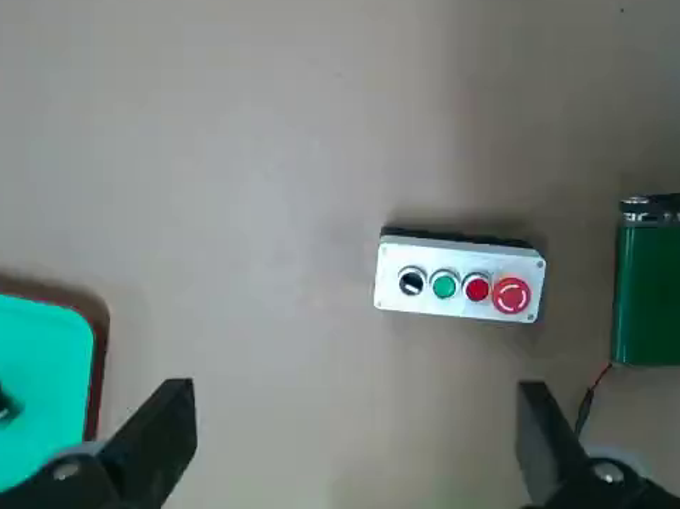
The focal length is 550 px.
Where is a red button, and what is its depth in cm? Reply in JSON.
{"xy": [510, 292], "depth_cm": 54.2}
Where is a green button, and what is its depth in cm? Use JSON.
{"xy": [445, 285], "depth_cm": 54.8}
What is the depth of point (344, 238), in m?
0.616
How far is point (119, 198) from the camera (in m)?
0.605
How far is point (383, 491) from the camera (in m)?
0.688
